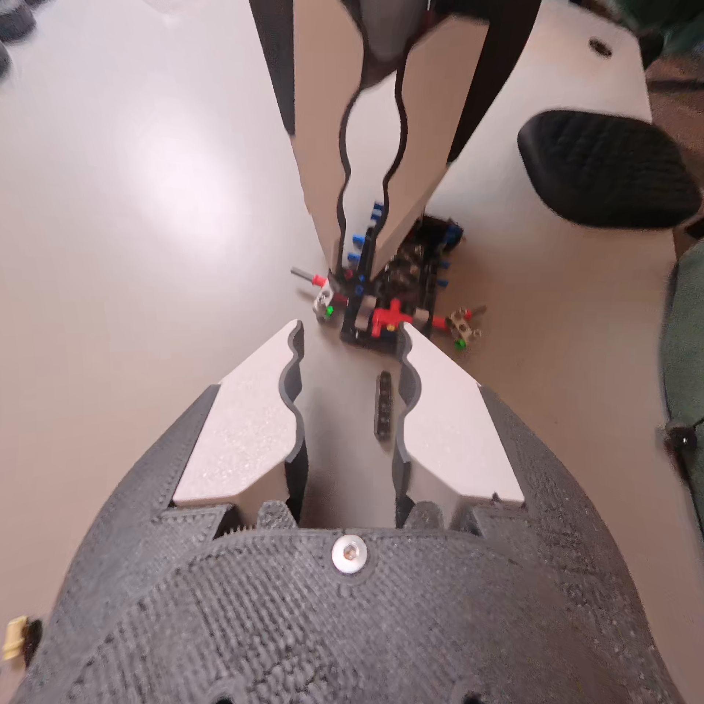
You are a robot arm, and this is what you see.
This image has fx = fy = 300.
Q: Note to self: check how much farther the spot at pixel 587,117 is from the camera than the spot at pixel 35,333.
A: About 132 millimeters.
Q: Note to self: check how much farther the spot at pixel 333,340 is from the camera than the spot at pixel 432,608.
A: About 143 millimeters.
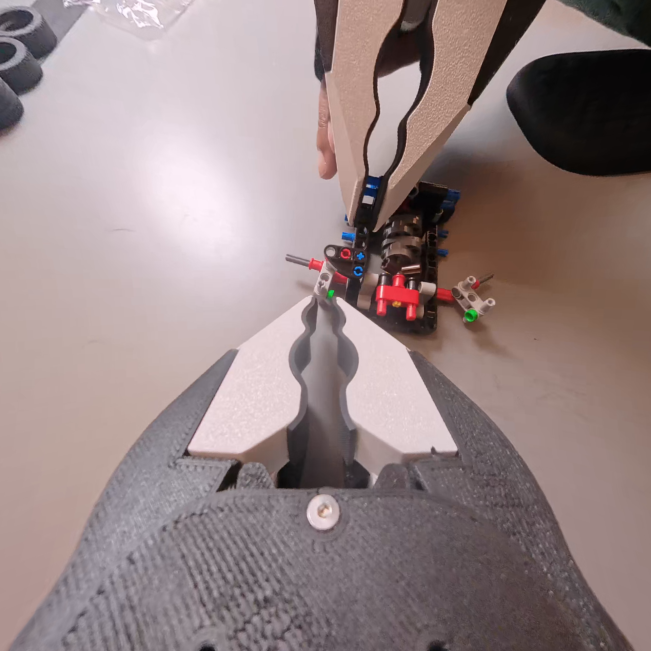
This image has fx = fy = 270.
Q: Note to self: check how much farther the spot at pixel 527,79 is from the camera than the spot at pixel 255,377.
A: About 149 millimeters.
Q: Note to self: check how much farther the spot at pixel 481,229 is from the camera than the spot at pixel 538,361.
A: About 31 millimeters.
